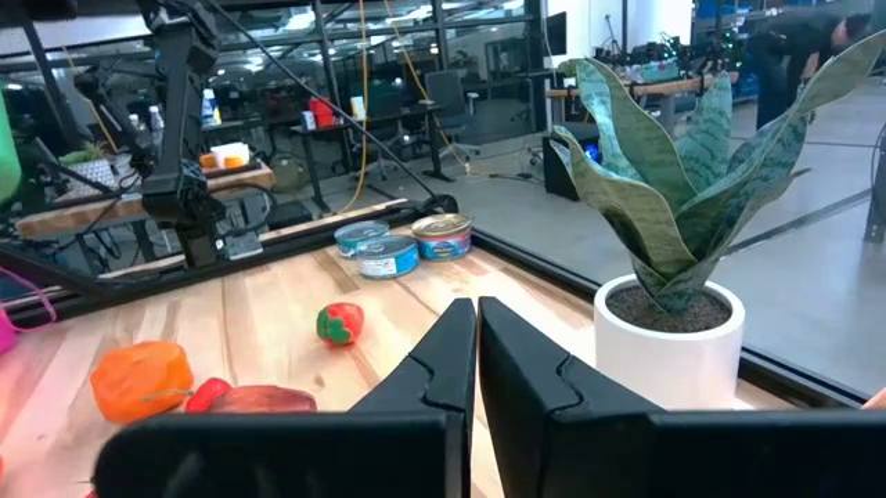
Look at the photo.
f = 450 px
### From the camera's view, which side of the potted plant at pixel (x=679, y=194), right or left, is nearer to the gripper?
left

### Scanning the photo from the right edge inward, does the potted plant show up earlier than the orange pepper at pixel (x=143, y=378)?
yes

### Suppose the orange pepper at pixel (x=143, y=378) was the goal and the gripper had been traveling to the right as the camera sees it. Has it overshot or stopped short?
overshot

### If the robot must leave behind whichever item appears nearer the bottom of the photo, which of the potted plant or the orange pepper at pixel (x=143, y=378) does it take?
the potted plant

